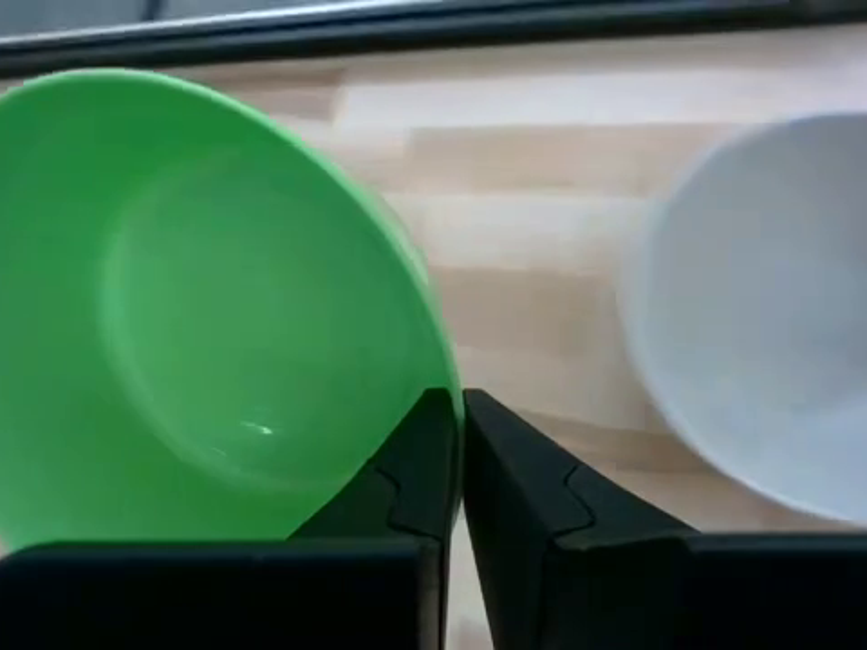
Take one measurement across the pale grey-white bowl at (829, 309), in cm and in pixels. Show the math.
Real size: about 14.7 cm
Opposite edges: (805, 118), (805, 511)
Apparent size = 511 - 118 = 393 px
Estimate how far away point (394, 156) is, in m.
0.356
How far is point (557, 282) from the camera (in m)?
0.310
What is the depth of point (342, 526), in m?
0.060
